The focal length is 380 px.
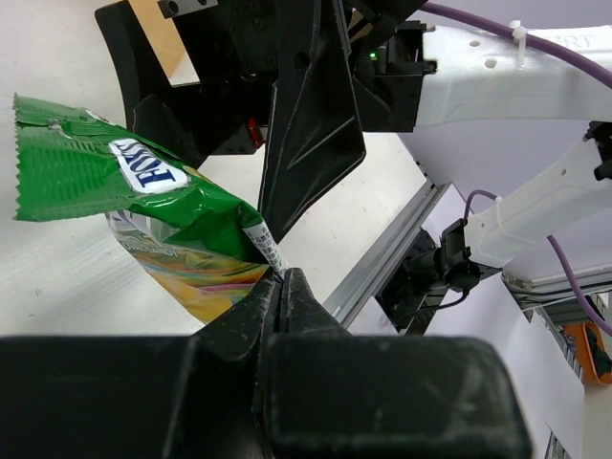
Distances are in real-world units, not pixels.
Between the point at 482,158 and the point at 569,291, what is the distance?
0.324m

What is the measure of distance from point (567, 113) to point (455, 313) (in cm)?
46.1

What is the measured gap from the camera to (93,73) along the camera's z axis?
0.413m

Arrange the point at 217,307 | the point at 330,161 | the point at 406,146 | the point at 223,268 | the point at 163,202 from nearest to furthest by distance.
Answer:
the point at 163,202
the point at 223,268
the point at 217,307
the point at 330,161
the point at 406,146

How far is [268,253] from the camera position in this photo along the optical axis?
0.421ft

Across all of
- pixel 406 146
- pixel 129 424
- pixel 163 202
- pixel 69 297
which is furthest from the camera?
pixel 406 146

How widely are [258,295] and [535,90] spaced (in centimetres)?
27.2

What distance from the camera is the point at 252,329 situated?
0.275 ft

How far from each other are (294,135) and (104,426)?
0.490 ft

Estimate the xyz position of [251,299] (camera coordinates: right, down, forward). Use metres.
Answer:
(-0.013, 0.019, 0.106)

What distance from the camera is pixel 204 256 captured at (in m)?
0.124

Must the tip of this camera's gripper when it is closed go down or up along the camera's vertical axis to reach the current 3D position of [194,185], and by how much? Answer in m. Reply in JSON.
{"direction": "up", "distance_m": 0.031}

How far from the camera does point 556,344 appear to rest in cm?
87.6

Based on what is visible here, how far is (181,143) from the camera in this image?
0.230 m

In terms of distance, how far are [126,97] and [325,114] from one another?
0.378ft

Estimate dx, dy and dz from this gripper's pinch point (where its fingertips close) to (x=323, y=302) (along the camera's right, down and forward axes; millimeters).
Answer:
(38, 76, 351)

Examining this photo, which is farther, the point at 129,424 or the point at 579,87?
the point at 579,87

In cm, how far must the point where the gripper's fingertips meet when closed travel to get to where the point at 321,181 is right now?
6.2

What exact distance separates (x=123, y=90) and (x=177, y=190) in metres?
0.141

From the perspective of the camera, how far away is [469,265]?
51.5cm

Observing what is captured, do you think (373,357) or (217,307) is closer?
(373,357)

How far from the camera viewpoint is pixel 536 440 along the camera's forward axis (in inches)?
27.42

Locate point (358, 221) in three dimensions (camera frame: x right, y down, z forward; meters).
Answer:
(0.094, -0.019, 0.596)

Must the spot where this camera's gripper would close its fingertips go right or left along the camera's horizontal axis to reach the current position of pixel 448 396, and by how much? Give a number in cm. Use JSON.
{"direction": "right", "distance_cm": 1.8}

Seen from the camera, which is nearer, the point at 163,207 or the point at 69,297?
the point at 163,207

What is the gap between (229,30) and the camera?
0.190 m

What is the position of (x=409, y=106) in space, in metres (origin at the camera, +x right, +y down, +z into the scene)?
(0.084, -0.096, 0.282)
